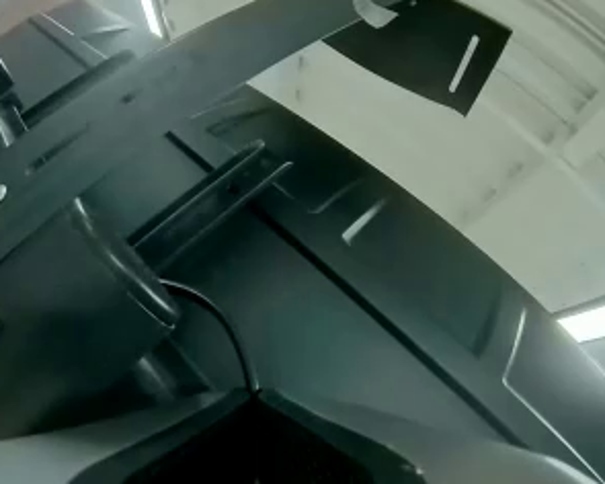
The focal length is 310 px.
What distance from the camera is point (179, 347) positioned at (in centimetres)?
16.4

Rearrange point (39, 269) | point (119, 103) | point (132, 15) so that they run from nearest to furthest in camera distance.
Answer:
point (39, 269)
point (119, 103)
point (132, 15)

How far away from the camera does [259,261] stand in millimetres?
207

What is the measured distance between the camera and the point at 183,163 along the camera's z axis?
0.243 meters

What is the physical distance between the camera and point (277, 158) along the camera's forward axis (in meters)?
0.212

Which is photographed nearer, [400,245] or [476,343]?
[476,343]

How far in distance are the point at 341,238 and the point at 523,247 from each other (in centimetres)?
168.4

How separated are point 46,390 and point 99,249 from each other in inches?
1.56

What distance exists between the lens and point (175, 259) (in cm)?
18.1

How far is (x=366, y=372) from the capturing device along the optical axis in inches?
7.26

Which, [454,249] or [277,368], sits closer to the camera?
[277,368]

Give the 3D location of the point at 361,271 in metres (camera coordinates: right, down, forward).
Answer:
(0.042, 0.021, 0.219)

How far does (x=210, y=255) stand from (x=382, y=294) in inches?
4.76

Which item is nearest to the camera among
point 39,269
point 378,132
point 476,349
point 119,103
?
point 39,269

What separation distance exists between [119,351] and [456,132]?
68.40 inches

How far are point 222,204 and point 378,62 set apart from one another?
0.266 meters

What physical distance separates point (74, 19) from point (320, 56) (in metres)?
1.579

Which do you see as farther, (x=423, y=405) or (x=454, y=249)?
(x=454, y=249)

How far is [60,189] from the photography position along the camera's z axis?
0.390ft

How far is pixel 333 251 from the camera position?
0.731ft

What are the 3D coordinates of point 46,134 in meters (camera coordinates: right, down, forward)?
(-0.141, -0.062, 0.132)

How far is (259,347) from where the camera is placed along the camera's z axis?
0.580 ft

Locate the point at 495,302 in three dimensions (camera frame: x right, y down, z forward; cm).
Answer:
(15.6, 4.8, 23.4)
